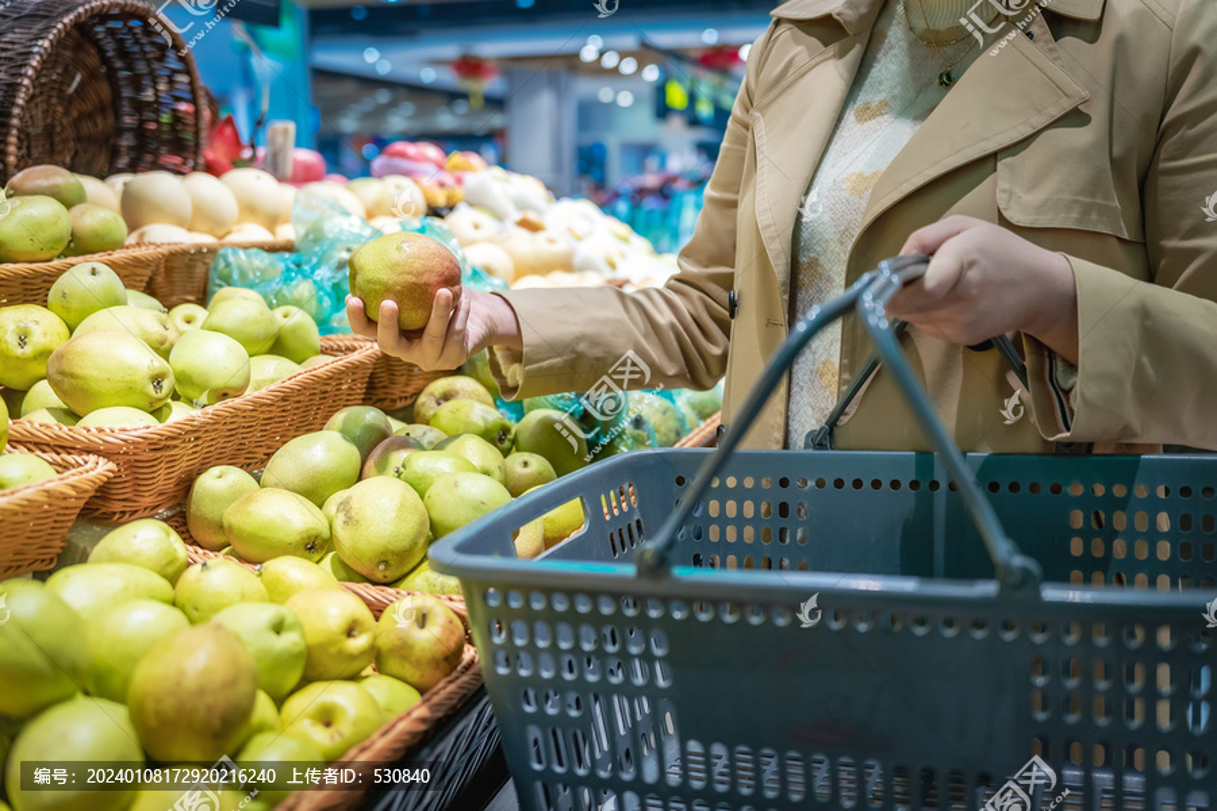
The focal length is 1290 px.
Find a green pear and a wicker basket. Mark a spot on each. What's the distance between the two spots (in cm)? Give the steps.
Green pear: at (194, 695), depth ≈ 74.0 cm
Wicker basket: at (204, 437), depth ≈ 113.1 cm
Difference in the image plane ≈ 18.1 cm
Depth difference = 113.1 - 74.0 = 39.1 cm
Distance = √(difference in the image plane² + depth difference²) = √(18.1² + 39.1²) = 43.1 cm
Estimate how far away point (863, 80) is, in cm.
109.9
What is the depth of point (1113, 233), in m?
0.948
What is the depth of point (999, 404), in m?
0.987
